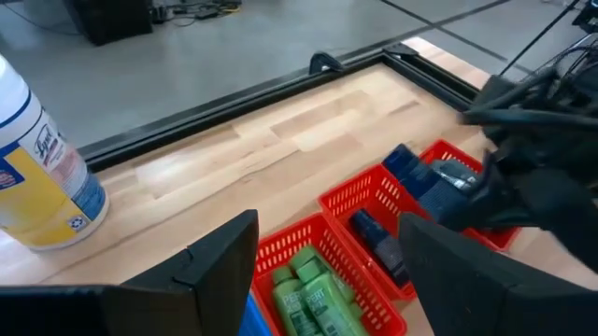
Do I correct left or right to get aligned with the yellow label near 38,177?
left
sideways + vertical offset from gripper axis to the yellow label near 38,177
10.9 inches to the left, then 2.1 inches down
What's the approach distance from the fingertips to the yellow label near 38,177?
7.2 inches
